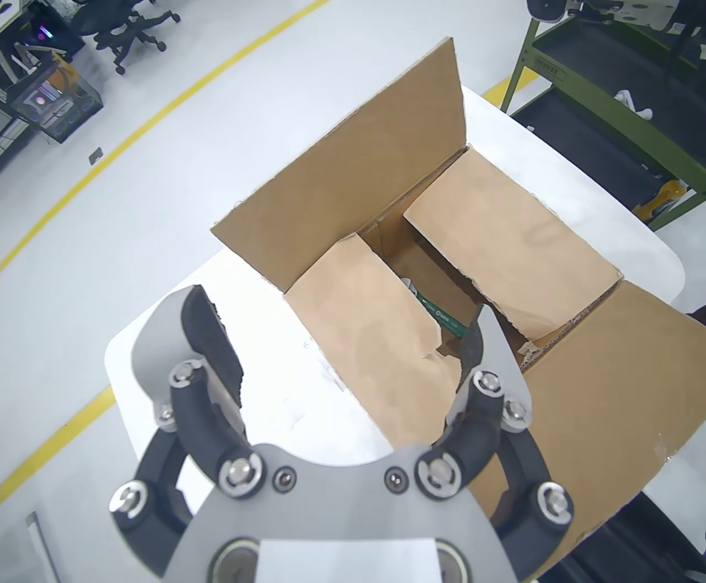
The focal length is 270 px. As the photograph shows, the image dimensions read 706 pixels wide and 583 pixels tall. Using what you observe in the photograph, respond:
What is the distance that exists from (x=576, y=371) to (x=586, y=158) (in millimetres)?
1187

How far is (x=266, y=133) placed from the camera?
56.99 inches

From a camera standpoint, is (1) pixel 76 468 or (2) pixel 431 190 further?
(1) pixel 76 468

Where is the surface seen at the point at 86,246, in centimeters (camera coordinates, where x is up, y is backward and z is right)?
(28.6, -148.4, -153.8)

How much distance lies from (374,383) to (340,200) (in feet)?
0.661

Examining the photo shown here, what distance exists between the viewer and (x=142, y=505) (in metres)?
0.063

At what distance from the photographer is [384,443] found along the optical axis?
0.415 meters

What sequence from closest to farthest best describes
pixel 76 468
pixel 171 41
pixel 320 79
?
pixel 76 468 < pixel 320 79 < pixel 171 41

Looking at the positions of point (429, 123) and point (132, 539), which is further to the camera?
point (429, 123)

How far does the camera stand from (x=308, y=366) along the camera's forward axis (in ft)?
1.534

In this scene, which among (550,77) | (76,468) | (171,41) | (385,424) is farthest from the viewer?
(171,41)

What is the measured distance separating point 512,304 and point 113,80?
313.9 centimetres

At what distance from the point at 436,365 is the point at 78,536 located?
1850 millimetres

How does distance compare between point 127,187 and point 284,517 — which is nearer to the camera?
point 284,517

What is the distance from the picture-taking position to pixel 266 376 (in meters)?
0.477

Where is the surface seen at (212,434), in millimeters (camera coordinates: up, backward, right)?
(-37, -67, -34)

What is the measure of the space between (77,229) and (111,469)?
1.411 m

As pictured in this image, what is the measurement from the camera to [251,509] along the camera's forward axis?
0.189 feet

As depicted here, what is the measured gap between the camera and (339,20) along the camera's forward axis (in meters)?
1.602

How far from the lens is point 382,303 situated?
0.982 ft

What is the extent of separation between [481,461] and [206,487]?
1.831ft

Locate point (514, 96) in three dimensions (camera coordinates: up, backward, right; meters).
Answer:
(0.979, -1.227, 0.845)

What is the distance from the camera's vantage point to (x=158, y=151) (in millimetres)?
1571
